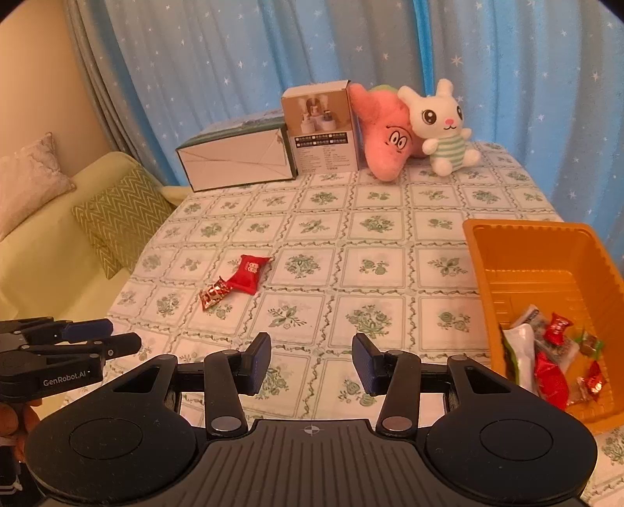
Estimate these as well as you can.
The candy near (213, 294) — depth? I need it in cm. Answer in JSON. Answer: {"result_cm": 39.9}
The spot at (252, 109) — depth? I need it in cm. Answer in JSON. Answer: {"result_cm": 87.4}
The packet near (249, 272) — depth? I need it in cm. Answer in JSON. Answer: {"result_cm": 40.2}
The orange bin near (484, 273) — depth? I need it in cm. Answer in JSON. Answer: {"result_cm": 26.2}
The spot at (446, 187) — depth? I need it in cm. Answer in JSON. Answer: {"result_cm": 48.9}
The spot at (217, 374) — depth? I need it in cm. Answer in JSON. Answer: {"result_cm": 8.0}
